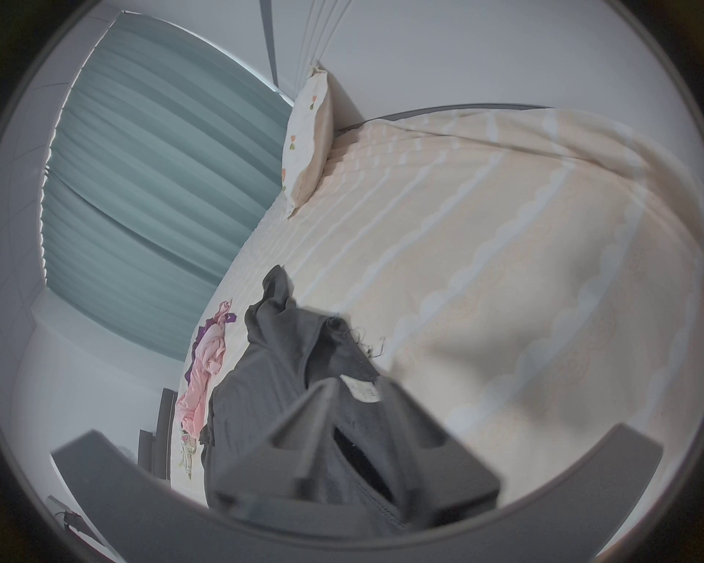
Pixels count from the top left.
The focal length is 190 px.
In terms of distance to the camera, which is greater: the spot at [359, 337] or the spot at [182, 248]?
spot at [182, 248]
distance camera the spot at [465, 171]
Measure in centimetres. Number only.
18.1
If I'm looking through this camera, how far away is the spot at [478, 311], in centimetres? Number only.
11.5
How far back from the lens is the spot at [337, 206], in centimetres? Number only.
35.8
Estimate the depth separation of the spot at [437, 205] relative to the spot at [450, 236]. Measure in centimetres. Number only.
2.8
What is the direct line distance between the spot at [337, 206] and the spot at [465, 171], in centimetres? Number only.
23.8
